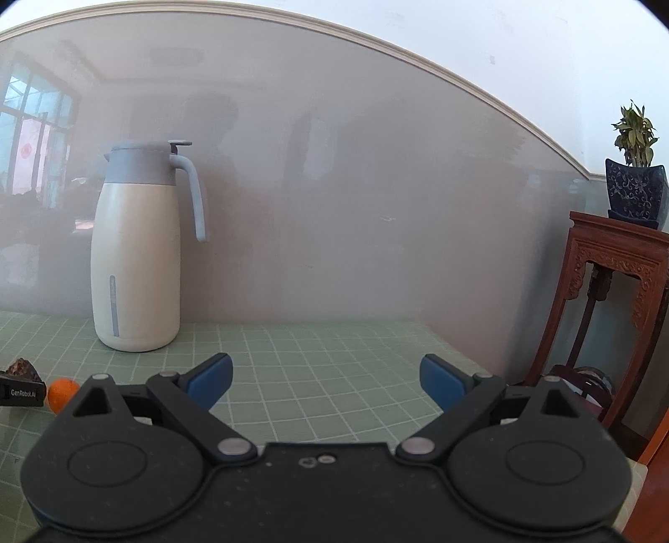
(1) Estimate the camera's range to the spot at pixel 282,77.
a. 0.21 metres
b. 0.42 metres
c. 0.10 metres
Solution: b
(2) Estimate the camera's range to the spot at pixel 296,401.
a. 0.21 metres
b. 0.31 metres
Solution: b
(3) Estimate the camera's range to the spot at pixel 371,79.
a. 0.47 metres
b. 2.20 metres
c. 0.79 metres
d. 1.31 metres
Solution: a
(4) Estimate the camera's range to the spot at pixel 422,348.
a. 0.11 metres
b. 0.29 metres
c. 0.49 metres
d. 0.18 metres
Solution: c
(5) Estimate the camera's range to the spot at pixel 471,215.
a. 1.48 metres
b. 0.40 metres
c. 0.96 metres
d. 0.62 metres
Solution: d
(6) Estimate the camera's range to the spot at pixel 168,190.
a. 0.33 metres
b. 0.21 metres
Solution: a
